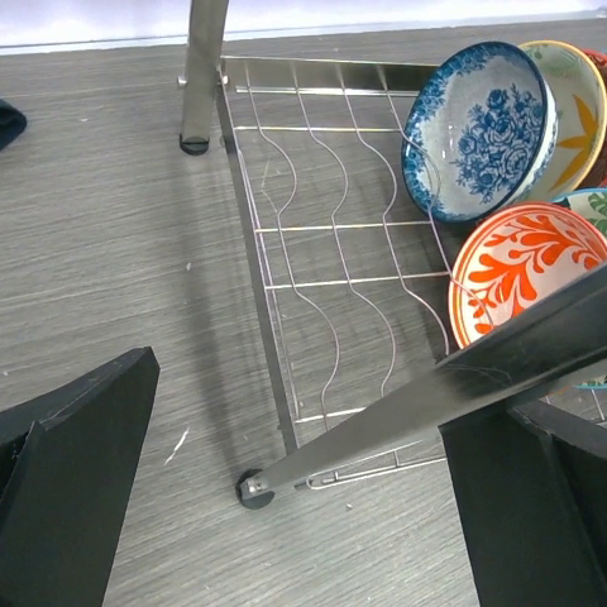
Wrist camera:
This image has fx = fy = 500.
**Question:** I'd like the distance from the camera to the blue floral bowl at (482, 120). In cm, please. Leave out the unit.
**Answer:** 36.6

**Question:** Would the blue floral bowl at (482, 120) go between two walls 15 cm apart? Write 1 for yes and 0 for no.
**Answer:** 1

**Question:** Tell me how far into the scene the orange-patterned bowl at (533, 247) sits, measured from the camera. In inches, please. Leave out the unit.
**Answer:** 12.8

